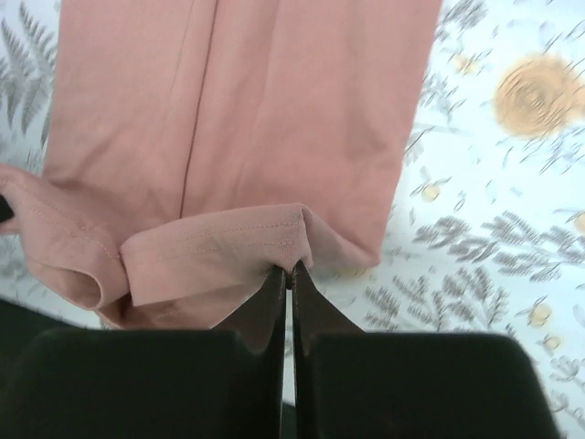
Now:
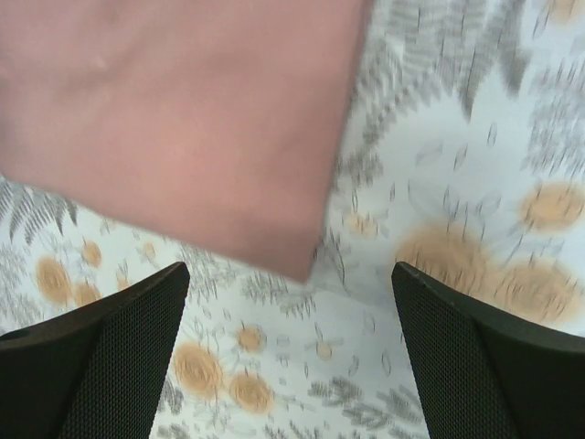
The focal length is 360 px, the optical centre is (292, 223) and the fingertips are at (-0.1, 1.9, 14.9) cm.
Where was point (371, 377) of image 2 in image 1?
[477, 208]
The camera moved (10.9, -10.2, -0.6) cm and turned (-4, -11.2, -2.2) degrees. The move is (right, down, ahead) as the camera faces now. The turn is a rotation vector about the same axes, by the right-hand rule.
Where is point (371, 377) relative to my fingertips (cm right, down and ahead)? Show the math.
In image 1: (477, 208)
Lens distortion: small
With the camera's turn undone = (477, 208) rotated by (4, 11.2, 2.2) degrees = (580, 188)
Disparity in x = 580 - 371 = 209 px
Pixels from centre = 580 - 292 = 288 px
Depth = (focal length · move right - pixels from centre · move ahead) / disparity = (360 · 10.9 - 288 · (-0.6)) / 209 = (3924 - (-172.8)) / 209 = 4096.8 / 209 = 19.6 cm
Right of the camera = (x - centre x) · depth / focal length = (371 - 292) · 19.6 / 360 = 4.3 cm
Down from the camera = (y - centre y) · depth / focal length = (377 - 223) · 19.6 / 360 = 8.4 cm
Offset = (right, down, depth) - fingertips = (4.3, 8.4, 19.6) - (-0.1, 1.9, 14.9) = (4.4, 6.5, 4.7) cm
If I closed now, would that point be between the fingertips? no
